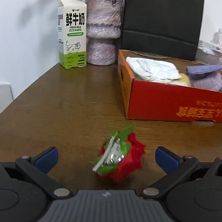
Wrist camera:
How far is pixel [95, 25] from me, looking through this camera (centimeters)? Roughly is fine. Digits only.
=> 41
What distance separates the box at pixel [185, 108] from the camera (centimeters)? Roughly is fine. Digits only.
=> 24
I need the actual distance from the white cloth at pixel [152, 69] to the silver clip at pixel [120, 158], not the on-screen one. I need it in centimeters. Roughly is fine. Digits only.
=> 21
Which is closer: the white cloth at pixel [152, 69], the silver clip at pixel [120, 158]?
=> silver clip
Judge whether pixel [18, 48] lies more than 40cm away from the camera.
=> yes
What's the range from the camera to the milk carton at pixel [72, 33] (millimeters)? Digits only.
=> 398
